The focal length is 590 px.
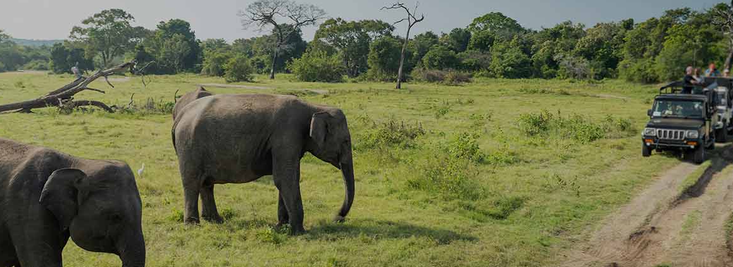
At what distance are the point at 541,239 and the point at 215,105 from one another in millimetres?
6254

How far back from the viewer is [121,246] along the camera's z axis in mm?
5772

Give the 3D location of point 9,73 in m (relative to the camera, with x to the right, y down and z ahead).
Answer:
(-44.55, -7.59, 75.81)

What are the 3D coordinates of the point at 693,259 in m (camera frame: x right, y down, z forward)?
(5.34, 2.05, 9.38)

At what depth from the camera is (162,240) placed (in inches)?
384

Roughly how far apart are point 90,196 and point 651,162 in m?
15.8

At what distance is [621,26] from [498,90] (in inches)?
1371

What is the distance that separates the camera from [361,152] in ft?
58.0

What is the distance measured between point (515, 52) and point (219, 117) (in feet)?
199

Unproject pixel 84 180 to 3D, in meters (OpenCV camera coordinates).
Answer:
(-2.59, 0.42, 5.59)

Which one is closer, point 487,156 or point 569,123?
point 487,156

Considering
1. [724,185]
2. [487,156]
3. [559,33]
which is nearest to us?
[724,185]

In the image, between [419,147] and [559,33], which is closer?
[419,147]

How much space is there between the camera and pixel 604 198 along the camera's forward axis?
13098mm

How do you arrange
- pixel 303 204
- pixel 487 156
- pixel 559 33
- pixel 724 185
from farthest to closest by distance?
pixel 559 33 > pixel 487 156 > pixel 724 185 > pixel 303 204

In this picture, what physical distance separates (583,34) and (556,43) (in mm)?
7043

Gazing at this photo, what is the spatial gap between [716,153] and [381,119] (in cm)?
1334

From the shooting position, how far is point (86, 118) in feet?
78.1

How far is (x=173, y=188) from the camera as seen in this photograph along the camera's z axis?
13.1 m

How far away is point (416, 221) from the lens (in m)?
11.2

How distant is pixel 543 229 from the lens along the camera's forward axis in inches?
429

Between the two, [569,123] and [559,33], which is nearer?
[569,123]

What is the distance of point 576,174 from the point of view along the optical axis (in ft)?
50.2
